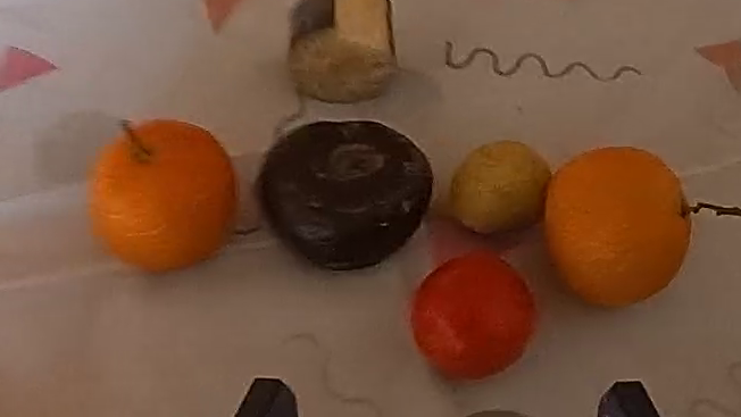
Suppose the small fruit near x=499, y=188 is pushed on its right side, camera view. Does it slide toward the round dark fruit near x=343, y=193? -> yes
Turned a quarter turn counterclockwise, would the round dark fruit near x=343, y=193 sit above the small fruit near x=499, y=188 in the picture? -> no
